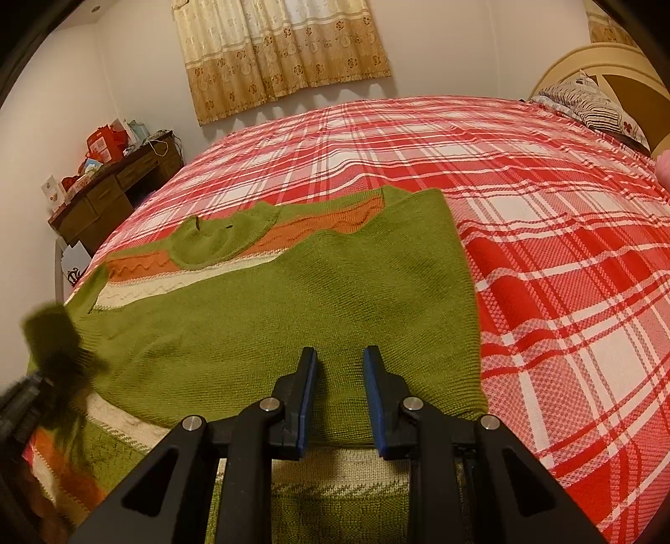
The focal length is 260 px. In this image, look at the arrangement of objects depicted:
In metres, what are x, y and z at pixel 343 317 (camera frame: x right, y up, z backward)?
(0.003, -0.015, -0.135)

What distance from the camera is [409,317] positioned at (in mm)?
123

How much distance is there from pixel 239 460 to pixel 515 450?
3.02 inches

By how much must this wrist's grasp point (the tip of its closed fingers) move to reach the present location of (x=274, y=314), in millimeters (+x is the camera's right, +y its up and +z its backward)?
(-38, 21, -18)

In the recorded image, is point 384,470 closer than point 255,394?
Yes

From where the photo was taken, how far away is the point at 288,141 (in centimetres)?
49.6

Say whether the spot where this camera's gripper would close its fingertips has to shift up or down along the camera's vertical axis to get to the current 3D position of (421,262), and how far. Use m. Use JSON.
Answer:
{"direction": "up", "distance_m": 0.051}

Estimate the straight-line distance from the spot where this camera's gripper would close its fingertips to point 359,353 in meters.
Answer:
0.015

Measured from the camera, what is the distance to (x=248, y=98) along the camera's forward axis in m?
1.441

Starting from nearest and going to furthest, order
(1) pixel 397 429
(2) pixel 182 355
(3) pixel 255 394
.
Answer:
(1) pixel 397 429 < (3) pixel 255 394 < (2) pixel 182 355

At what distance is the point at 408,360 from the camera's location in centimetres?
10.8

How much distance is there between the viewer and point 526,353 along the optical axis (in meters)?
0.102

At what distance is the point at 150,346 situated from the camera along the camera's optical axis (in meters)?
0.142

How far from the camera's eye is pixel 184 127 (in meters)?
1.574

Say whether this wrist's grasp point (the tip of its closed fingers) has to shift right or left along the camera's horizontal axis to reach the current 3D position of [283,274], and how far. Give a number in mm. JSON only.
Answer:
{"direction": "left", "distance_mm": 36}

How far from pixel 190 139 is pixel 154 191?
1.808 feet

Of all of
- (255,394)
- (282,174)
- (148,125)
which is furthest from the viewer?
(148,125)

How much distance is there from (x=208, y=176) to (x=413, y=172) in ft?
1.367

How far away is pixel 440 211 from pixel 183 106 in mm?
2349

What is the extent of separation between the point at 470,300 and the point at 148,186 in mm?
2270

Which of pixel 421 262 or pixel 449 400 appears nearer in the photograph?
pixel 449 400

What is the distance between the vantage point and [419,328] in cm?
11.6

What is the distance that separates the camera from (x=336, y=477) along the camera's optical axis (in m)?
0.086

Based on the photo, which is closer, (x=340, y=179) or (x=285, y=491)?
(x=285, y=491)

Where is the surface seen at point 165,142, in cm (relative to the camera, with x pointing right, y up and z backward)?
(-138.8, 117.3, -148.2)

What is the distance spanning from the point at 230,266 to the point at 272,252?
1.51 inches

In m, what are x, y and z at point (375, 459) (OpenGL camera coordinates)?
(0.016, -0.071, -0.089)
